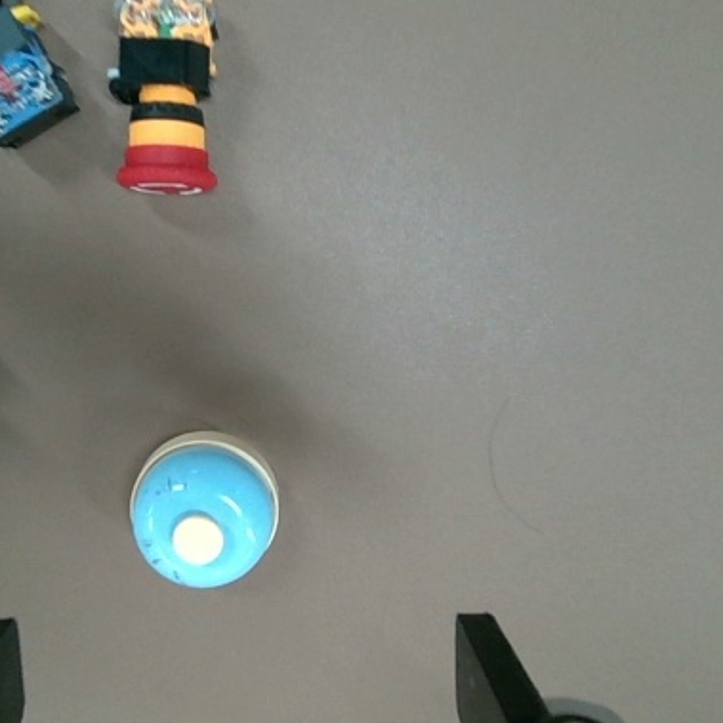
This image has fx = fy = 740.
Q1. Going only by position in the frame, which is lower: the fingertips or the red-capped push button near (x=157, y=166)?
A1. The fingertips

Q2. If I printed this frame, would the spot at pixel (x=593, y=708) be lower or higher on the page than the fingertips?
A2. Lower

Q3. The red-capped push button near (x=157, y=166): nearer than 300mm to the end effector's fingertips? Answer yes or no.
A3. Yes

